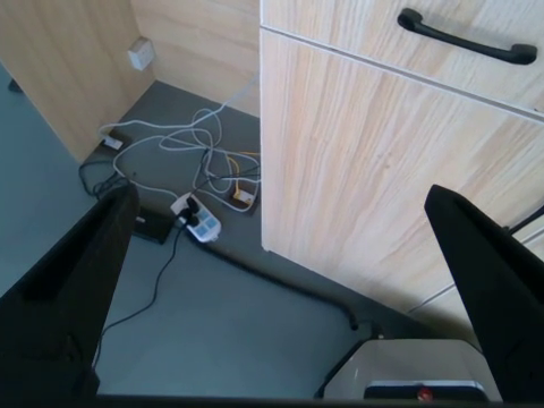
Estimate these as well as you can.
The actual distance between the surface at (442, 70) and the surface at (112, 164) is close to 39.9 in.
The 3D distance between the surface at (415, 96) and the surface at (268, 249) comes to 25.3 in.
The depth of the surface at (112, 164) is 45.6 in.
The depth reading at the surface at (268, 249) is 39.6 in.
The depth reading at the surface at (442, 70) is 15.7 in.
